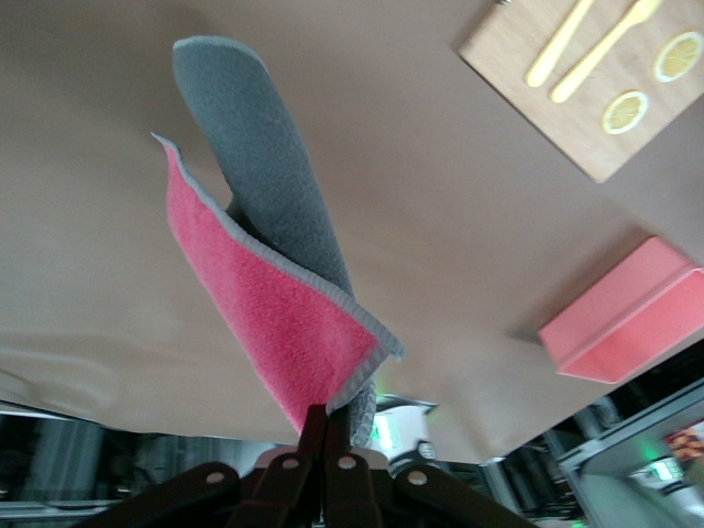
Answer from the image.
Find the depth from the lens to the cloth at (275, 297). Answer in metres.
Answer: roughly 0.180 metres
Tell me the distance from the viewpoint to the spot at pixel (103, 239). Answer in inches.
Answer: roughly 21.1 inches
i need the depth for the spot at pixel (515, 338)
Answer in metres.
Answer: roughly 0.922 metres
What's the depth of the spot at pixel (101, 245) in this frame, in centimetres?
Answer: roughly 54.4 centimetres
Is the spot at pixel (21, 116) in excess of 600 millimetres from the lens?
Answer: nope
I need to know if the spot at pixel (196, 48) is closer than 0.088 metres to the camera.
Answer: nope
